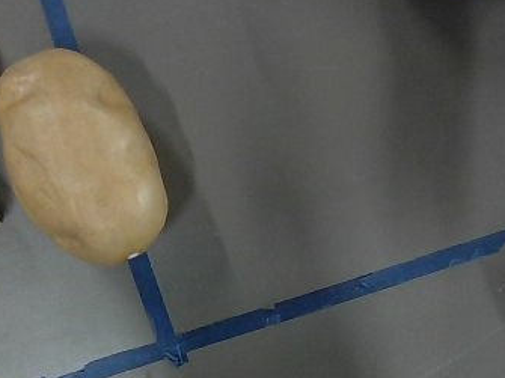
Input: What's the grasp width for the potato near 79,149?
Output: approximately 0.057 metres
Input: The potato near 79,149 length?
Output: approximately 0.090 metres
